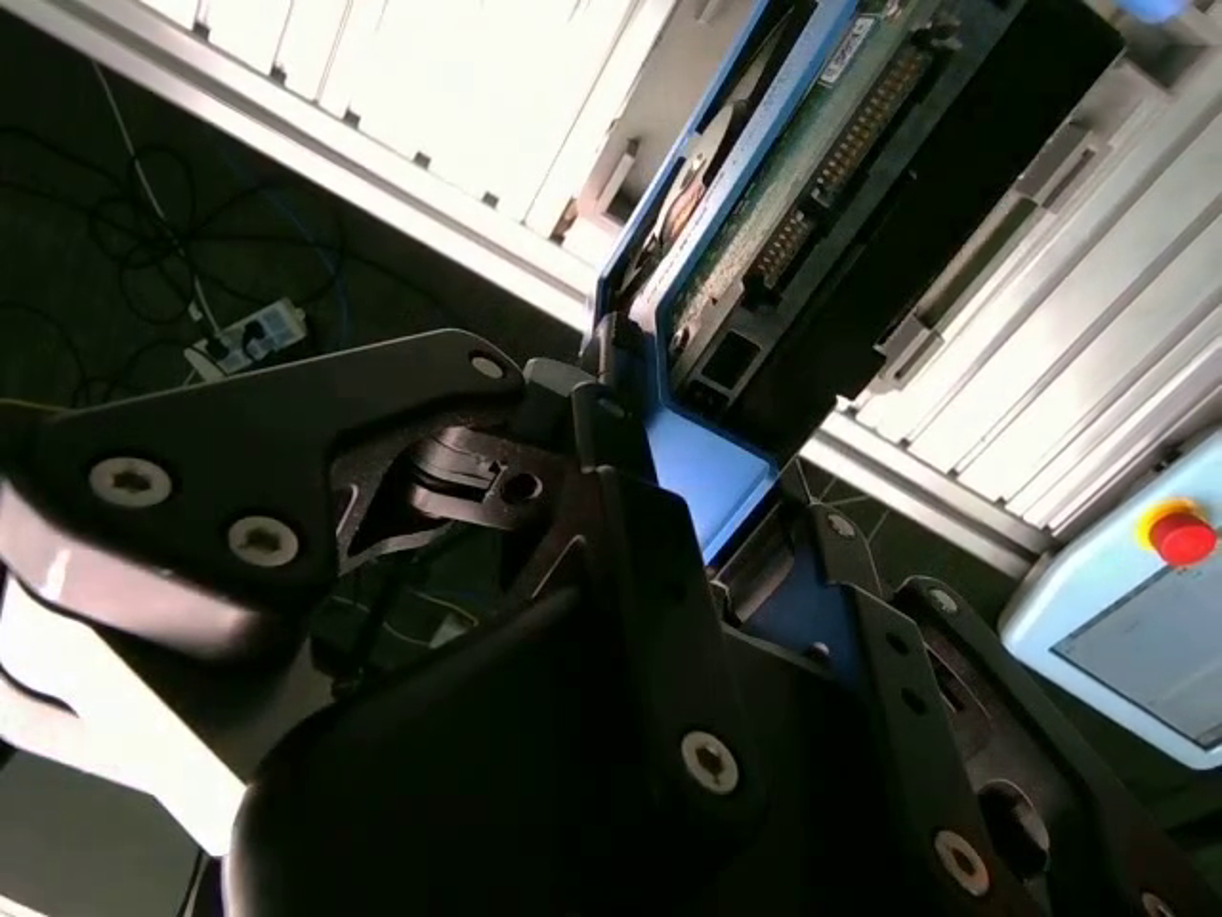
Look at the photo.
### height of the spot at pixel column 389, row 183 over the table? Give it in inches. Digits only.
0.0

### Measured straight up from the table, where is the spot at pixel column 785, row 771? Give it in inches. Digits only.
13.9

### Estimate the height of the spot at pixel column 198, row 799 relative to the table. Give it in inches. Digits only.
14.4

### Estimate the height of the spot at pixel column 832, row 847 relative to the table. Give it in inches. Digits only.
14.2

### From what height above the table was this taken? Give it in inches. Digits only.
16.0

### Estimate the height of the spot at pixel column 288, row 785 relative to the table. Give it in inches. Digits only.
14.6

